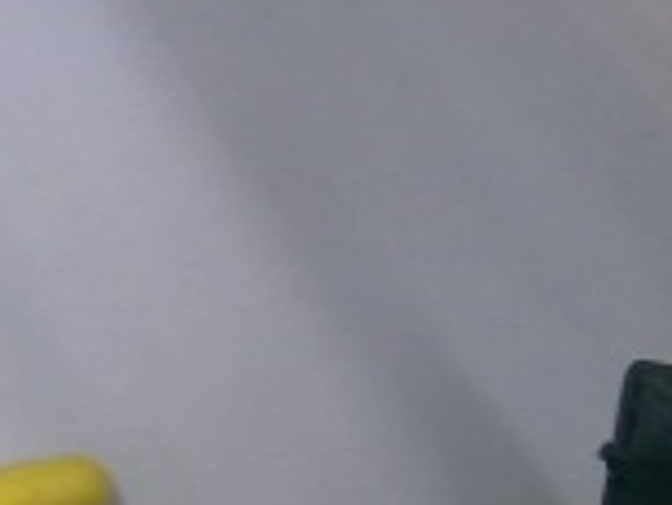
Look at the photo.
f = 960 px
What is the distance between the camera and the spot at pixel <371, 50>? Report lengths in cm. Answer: Looks like 21.6 centimetres.
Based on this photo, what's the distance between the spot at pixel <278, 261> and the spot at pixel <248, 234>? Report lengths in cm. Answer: Somewhere around 0.8 centimetres.
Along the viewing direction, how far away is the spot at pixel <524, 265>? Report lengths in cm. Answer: The spot at pixel <524, 265> sits about 19.0 centimetres away.
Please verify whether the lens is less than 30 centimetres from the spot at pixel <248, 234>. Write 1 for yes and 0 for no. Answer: 1
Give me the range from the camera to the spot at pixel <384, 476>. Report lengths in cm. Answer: Around 15.5 centimetres.
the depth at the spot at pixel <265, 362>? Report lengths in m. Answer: I'd estimate 0.162 metres.
